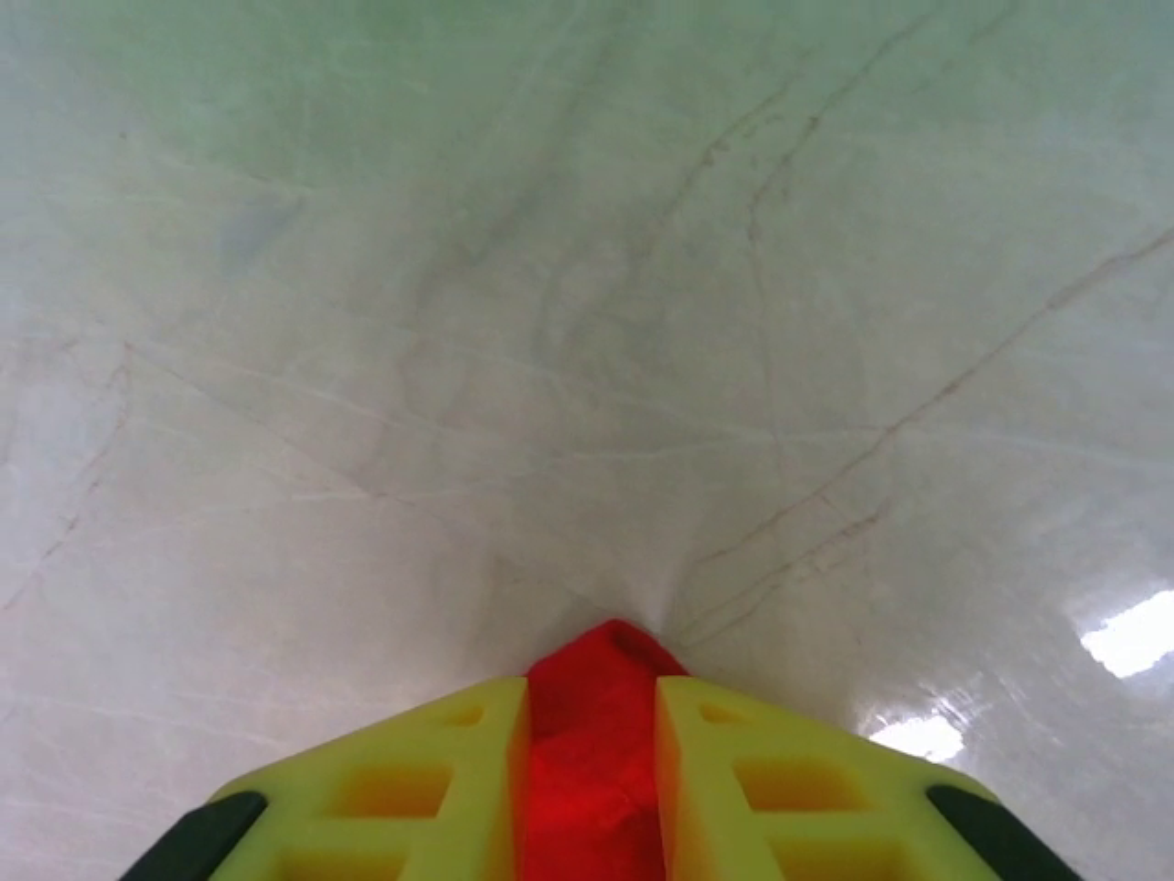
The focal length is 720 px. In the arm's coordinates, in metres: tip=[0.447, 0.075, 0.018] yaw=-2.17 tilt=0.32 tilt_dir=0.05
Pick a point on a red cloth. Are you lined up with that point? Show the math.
Red cloth: pixel (593, 825)
Where the gripper would land: (592, 706)
Error right in the picture ≈ 0.000 m
Error up in the picture ≈ -0.018 m
Picture right, in the arm's axes = (cos(yaw), sin(yaw)) = (cos(-2.17), sin(-2.17)) = (-0.564, -0.826)
Picture up, in the arm's axes = (-sin(yaw), cos(yaw)) = (0.826, -0.564)
Move = error right × picture right + error up × picture up = 0.000 × (-0.564, -0.826) + (-0.018) × (0.826, -0.564) = (-0.015, 0.010) m
Goal = tip + move = (0.447, 0.075) + (-0.015, 0.010) = (0.432, 0.085) m
Distance to move = √((-0.015)² + 0.010²) = 0.018 m
Lined up (within 0.02 m)? 0.018 < 0.02, so yes
